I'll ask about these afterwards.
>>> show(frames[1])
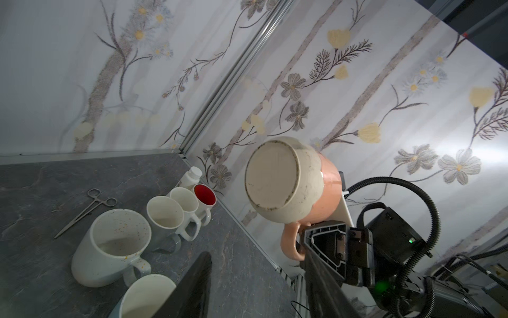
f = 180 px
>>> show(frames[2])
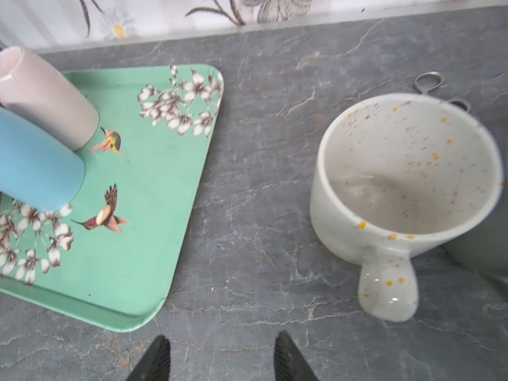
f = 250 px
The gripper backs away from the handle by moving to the left.
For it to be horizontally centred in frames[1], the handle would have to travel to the right.
